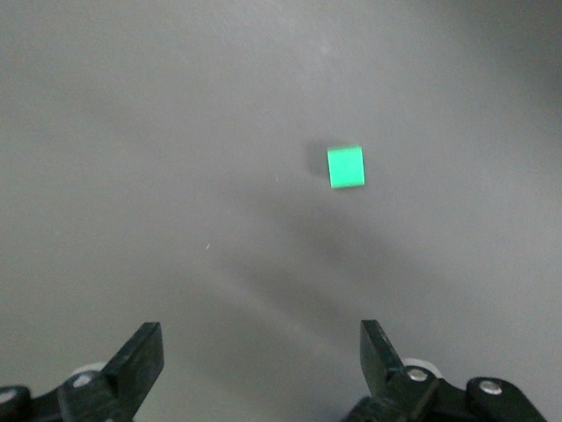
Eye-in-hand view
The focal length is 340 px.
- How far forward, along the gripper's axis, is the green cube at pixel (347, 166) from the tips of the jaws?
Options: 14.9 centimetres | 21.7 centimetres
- 21.7 centimetres
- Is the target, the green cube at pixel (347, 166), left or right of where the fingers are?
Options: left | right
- right
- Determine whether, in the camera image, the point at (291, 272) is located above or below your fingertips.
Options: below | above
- above
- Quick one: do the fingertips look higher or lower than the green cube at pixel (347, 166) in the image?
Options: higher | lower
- lower
